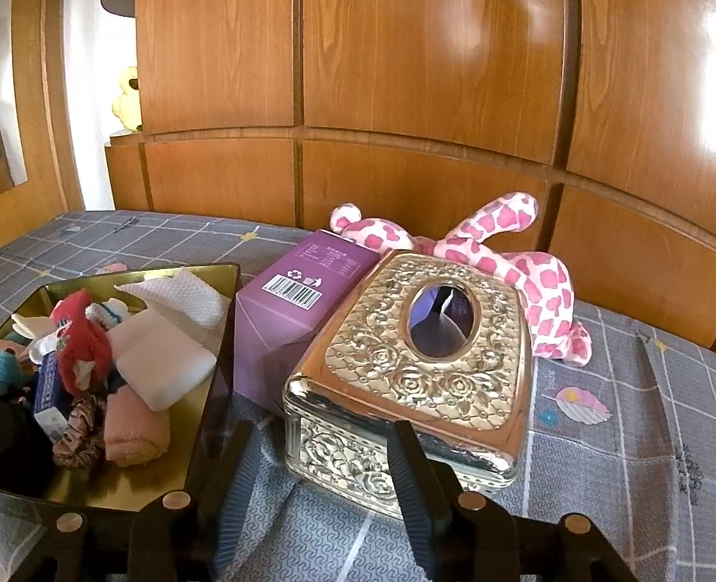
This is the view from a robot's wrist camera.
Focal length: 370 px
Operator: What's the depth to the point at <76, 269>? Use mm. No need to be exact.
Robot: About 469 millimetres.
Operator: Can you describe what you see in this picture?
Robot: Two gripper fingers point towards an ornate metallic box with an oval opening, next to a purple box, a gold tray of small soft items and a pink-and-white plush toy on a grey checked cloth.
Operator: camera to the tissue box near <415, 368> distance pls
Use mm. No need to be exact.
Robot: About 170 millimetres.
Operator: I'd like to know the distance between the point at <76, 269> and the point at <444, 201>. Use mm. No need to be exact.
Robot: About 577 millimetres.
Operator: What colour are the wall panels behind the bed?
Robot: Orange-brown
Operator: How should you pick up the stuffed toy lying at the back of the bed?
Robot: Grip it gently by its soft body
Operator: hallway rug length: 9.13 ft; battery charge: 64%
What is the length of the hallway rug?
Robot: 9.13 ft
